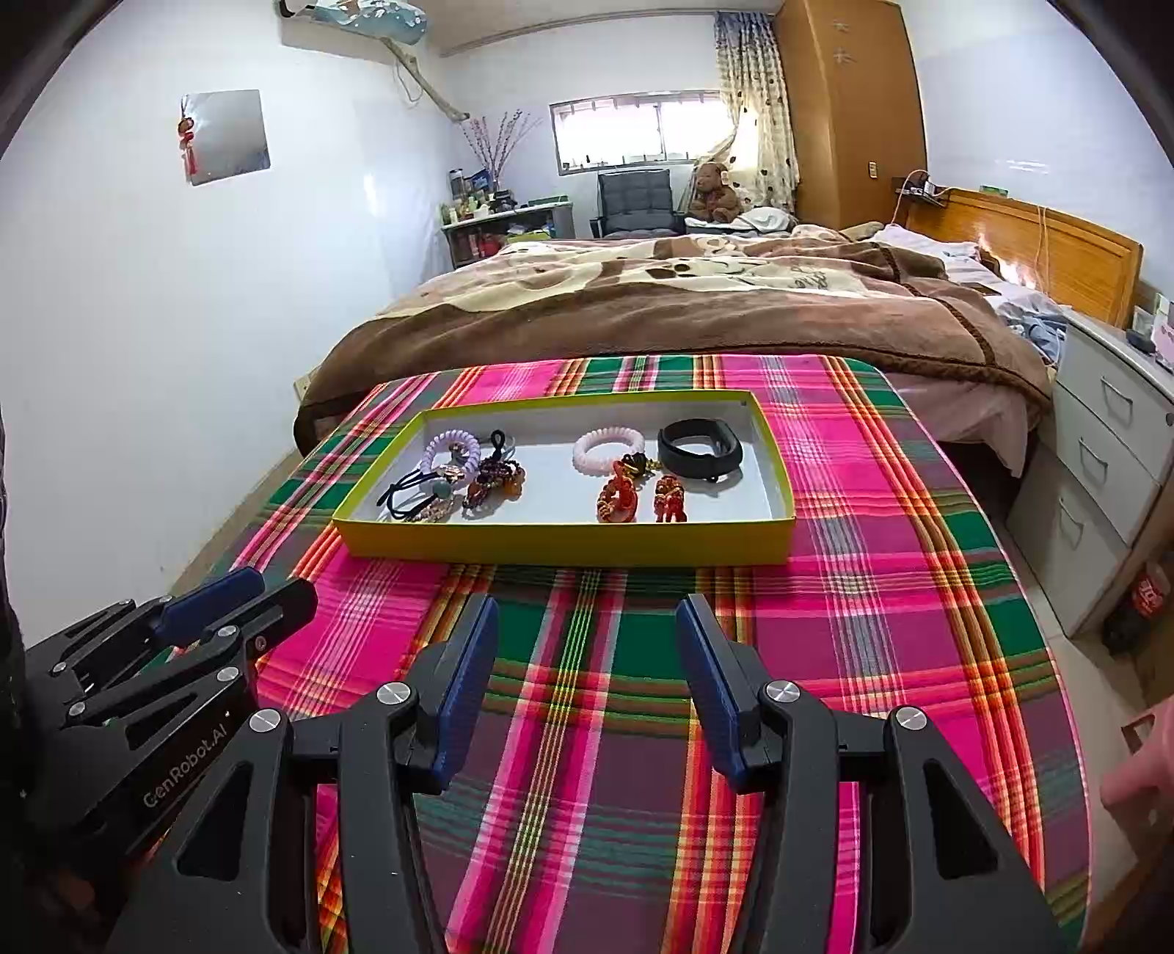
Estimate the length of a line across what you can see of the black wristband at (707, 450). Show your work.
Real size ≈ 5.7 cm
Edge pixels: (659, 450), (742, 450)
Size in the image = 742 − 659 = 83 px
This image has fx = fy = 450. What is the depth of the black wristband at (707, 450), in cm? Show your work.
Distance from the camera = focal length × real size ÷ size in the image = 450 × 5.7 ÷ 83 = 30.9 cm
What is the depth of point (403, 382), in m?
0.536
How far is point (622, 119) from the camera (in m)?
2.185
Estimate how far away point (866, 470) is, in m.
0.280
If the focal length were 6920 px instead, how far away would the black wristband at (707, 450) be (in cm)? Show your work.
Distance from the camera = focal length × real size ÷ size in the image = 6920 × 5.7 ÷ 83 = 475.2 cm
